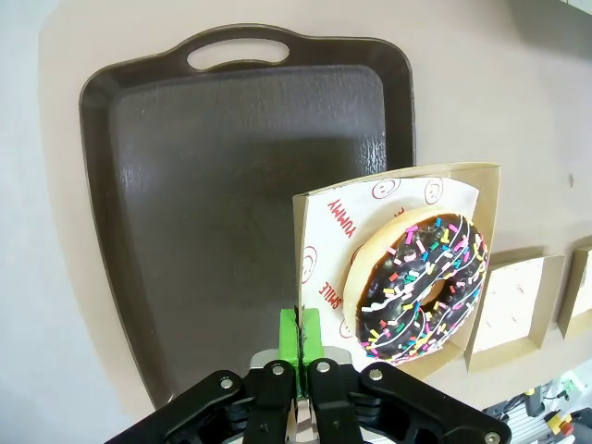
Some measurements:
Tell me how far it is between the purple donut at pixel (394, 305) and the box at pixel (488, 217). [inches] Approx. 3.3 in
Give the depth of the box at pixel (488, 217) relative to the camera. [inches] Approx. 7.0 in
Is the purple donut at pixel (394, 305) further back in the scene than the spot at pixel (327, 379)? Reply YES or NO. YES
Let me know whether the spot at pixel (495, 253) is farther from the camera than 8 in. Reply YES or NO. YES
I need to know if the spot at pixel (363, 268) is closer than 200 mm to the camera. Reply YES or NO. YES
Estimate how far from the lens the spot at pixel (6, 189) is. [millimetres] Approx. 272 mm
